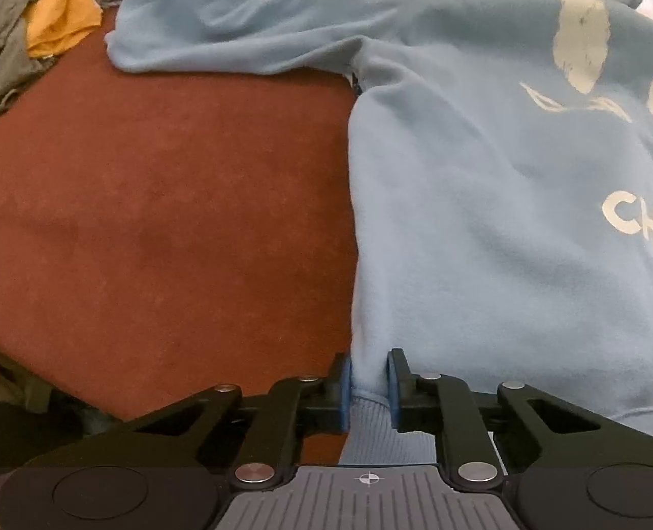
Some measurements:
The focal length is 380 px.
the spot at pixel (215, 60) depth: 0.301 metres
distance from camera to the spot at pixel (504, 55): 0.271 metres
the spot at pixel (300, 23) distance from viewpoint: 0.320 metres
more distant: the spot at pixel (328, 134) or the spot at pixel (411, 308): the spot at pixel (328, 134)
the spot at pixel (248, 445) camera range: 0.068 metres
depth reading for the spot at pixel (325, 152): 0.247 metres
